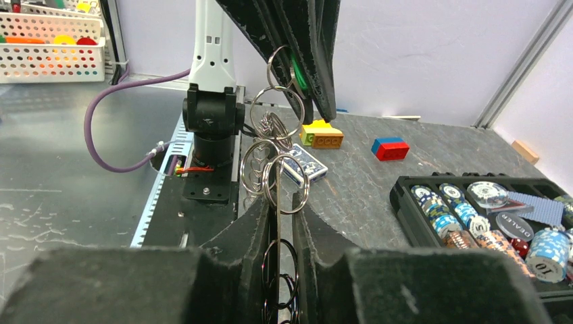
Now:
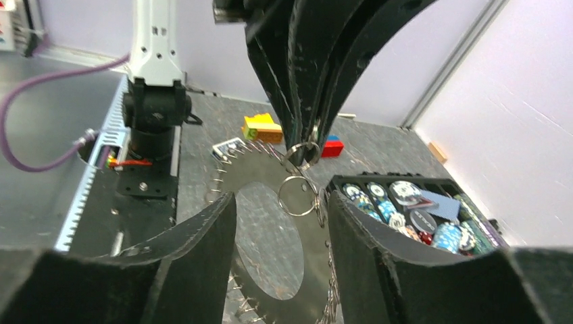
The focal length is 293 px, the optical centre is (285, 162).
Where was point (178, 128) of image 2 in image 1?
[237, 138]
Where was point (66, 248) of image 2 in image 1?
[139, 246]
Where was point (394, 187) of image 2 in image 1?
[473, 188]
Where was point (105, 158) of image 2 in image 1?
[173, 167]
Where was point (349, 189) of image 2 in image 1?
[418, 191]
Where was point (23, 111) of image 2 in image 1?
[108, 128]
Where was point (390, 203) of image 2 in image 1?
[470, 205]
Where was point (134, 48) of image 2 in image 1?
[193, 60]
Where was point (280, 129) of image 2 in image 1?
[337, 132]
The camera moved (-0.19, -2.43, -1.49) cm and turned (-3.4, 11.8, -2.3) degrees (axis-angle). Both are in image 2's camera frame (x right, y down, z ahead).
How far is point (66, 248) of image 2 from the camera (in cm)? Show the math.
Same point in image 1: (139, 246)
Lens distortion: small
Corrected for the turn = (139, 246) rotated by (3.4, -11.8, 2.3) degrees = (53, 230)
Shift in y = 230 - 248 = -18 px
Pixels from centre = 230 - 162 = 68 px
Depth = (focal length * move down - pixels from centre * move ahead) / shift = (293 * (-2.43) - 68 * (-1.49)) / (-18) = (-711.99 - (-101.32)) / (-18) = -610.67 / (-18) = 33.9 cm
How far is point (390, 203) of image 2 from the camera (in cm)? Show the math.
Same point in image 1: (470, 205)
Lens distortion: small
Corrected for the turn = (470, 205) rotated by (3.4, -11.8, 2.3) degrees = (392, 190)
Shift in y = 190 - 203 = -13 px
Pixels from centre = 190 - 162 = 28 px
Depth = (focal length * move down - pixels from centre * move ahead) / shift = (293 * (-2.43) - 28 * (-1.49)) / (-13) = (-711.99 - (-41.72)) / (-13) = -670.27 / (-13) = 51.6 cm
